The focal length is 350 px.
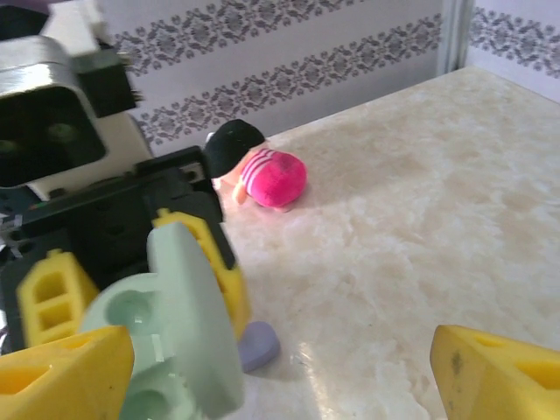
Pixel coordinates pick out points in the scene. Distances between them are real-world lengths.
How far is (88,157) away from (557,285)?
0.43m

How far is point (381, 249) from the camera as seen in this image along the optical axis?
429mm

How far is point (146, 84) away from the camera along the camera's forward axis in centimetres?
60.2

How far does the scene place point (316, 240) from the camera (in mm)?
462

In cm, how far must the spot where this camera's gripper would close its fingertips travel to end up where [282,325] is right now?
30.6

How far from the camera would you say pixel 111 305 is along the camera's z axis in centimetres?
11.3

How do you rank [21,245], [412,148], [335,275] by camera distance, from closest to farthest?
[21,245], [335,275], [412,148]

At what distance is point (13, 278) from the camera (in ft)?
0.41

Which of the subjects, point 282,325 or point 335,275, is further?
point 335,275

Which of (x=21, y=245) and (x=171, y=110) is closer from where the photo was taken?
(x=21, y=245)

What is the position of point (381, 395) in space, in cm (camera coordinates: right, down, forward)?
(9.4, 16.7, 31.4)

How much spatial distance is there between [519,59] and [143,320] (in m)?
0.73

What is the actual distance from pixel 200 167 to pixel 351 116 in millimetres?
547

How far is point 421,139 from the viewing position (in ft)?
1.85

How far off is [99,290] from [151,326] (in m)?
0.06

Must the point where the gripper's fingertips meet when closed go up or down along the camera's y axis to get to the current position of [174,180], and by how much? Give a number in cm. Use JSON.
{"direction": "up", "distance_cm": 5.0}

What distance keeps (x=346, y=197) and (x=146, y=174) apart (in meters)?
0.38

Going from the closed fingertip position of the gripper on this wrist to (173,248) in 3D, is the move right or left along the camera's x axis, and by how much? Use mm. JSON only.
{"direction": "left", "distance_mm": 31}

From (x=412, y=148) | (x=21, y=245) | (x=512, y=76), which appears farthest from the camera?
(x=512, y=76)

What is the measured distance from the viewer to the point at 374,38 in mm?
665

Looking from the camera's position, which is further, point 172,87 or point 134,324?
point 172,87

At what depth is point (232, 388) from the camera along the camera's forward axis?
0.09m

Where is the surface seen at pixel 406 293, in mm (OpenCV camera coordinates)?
(139, 88, 379)

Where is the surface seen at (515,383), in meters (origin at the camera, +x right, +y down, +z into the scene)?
(0.043, 0.031, 0.062)

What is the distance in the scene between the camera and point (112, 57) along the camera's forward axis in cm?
11.8

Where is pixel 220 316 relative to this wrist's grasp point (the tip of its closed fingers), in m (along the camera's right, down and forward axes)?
(-0.017, -0.008, -0.001)

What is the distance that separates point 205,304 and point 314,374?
29.1 cm
